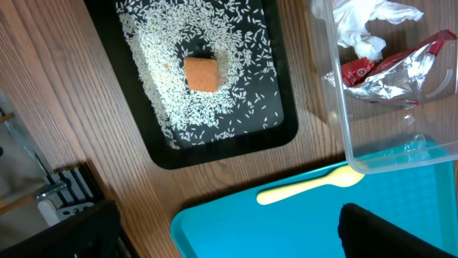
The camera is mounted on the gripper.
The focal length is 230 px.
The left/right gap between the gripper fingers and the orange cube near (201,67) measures 0.032 m left.
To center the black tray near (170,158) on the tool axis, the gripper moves 0.080 m left and 0.102 m down.
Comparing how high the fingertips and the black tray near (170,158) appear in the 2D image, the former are lower.
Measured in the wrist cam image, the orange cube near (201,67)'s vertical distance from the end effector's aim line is 0.019 m up.
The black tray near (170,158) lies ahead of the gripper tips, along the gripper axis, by 0.195 m.
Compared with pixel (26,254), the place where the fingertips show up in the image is higher.
